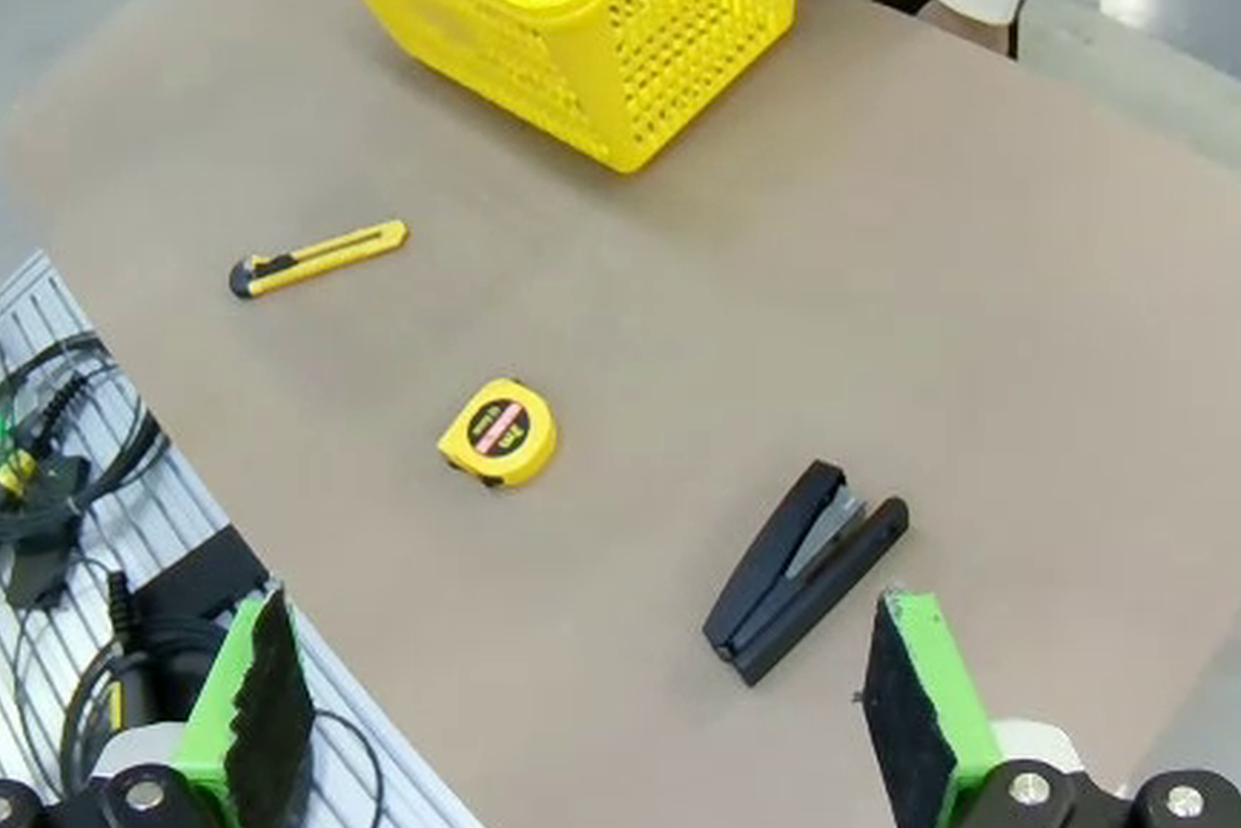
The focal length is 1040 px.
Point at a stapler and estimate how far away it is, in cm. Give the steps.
Position in the image: (823, 540)
Edges: (759, 536), (836, 602)
Apparent size = √((836 - 759)² + (602 - 536)²) = 101 px
Physical size ≈ 5.1 cm
Depth = focal length · physical size / apparent size = 1040 · 5.1 / 101 = 52.5 cm
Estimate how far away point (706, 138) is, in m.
0.721
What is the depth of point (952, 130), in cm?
66.3
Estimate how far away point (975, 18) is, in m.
0.738
